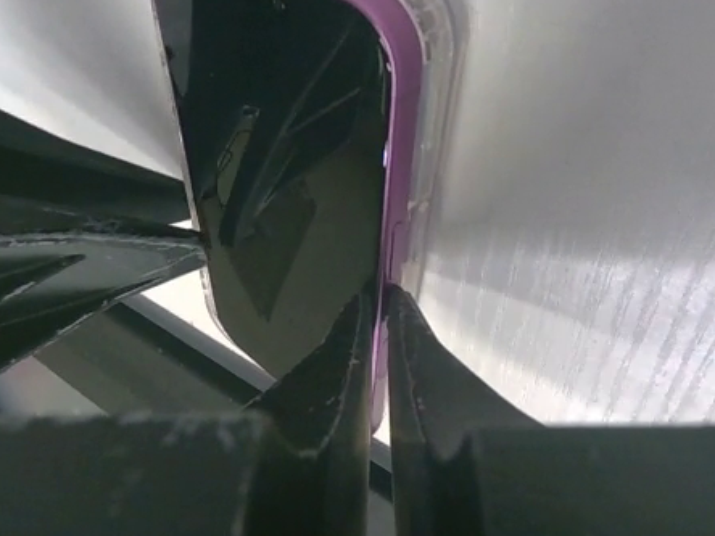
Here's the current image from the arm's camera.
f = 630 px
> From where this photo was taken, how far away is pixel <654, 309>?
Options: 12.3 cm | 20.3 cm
12.3 cm
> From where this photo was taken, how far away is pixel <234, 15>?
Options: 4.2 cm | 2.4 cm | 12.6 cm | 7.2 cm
12.6 cm
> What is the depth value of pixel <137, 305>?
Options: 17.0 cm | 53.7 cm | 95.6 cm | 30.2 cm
30.2 cm
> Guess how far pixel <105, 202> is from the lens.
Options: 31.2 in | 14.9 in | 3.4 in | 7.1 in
7.1 in
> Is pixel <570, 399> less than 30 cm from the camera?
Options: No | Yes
Yes
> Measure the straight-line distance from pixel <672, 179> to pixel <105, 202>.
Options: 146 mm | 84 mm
146 mm
